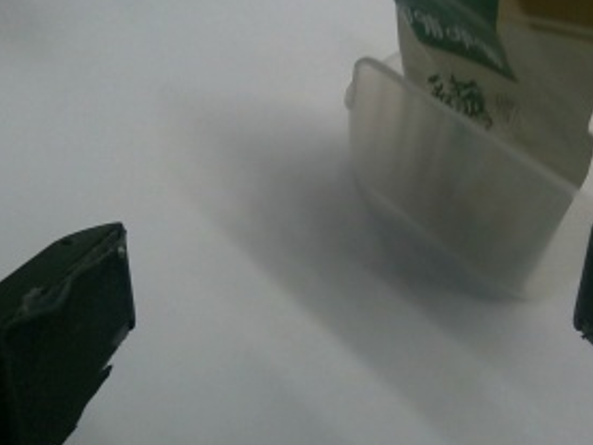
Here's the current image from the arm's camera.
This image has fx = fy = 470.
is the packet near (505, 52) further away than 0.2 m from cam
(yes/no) no
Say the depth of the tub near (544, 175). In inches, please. 6.2
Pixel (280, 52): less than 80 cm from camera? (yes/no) yes
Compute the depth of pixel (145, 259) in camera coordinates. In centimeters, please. 24.2
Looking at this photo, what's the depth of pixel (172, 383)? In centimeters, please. 20.8
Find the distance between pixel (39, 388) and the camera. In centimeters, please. 6.5
